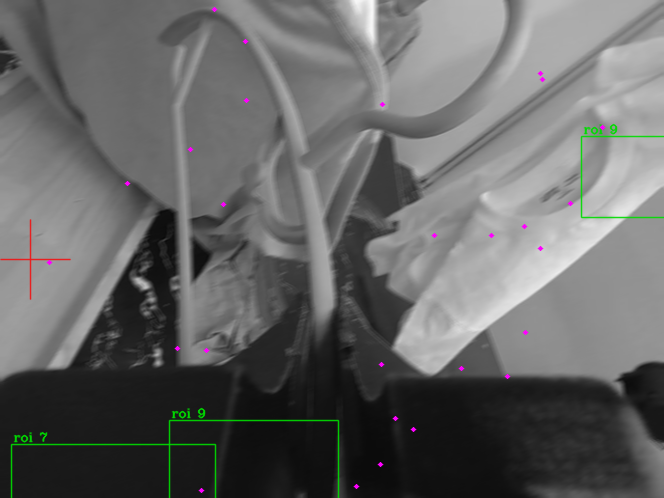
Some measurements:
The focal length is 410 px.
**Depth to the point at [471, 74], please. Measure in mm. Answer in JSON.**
{"estimate_mm": 991}

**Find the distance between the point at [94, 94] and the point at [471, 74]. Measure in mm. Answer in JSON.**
{"estimate_mm": 853}

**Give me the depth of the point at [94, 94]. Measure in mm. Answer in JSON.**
{"estimate_mm": 460}

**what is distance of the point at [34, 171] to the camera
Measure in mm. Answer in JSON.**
{"estimate_mm": 527}

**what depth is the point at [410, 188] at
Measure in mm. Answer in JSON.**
{"estimate_mm": 1222}

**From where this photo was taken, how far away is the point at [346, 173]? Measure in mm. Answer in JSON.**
{"estimate_mm": 379}

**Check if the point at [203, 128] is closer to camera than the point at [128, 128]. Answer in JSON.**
{"estimate": true}

